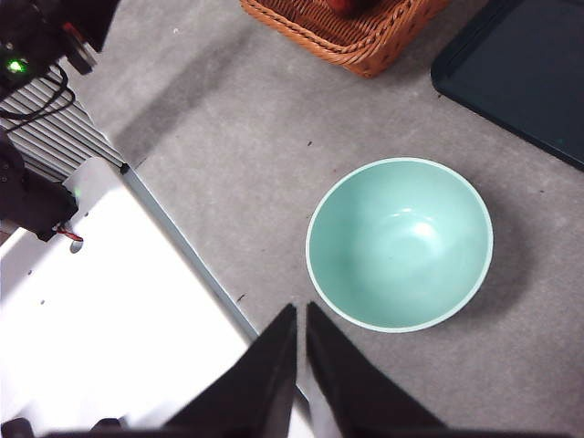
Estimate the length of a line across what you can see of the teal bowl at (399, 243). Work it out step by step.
True size: about 12.2 cm
Edge pixels: (306, 245), (492, 245)
Size in pixels = 492 - 306 = 186 px
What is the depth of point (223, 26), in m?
0.520
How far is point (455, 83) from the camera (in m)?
0.355
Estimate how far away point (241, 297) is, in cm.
36.0
